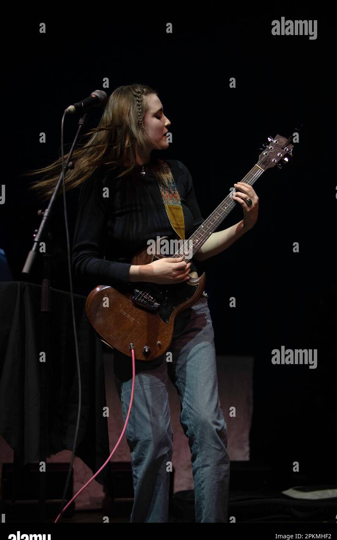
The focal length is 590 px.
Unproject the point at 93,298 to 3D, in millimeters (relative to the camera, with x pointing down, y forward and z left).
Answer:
(112, 2288, 289)

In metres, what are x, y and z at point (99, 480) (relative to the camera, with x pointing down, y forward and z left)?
(0.89, 2.49, 0.29)

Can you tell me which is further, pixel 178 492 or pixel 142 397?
pixel 178 492

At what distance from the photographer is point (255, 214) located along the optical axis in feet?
7.73

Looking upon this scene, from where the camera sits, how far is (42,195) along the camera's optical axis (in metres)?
2.51

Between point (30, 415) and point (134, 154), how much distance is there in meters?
1.14

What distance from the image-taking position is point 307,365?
13.8 ft

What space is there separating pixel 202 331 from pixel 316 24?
2.94m

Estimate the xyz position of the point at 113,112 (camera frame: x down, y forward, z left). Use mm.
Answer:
(-676, 2519, 236)

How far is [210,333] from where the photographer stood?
234 cm

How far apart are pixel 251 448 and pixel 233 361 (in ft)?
2.13

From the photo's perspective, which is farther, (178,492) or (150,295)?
(178,492)

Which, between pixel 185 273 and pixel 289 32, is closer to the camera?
pixel 185 273

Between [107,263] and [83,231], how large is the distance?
0.19 meters

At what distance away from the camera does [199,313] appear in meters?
2.35

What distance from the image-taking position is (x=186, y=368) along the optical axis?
2.29 metres

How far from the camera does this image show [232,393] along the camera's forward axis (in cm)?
420

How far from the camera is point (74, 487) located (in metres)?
3.79

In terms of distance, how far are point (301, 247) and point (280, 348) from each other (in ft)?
2.46

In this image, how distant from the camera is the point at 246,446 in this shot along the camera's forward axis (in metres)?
4.16
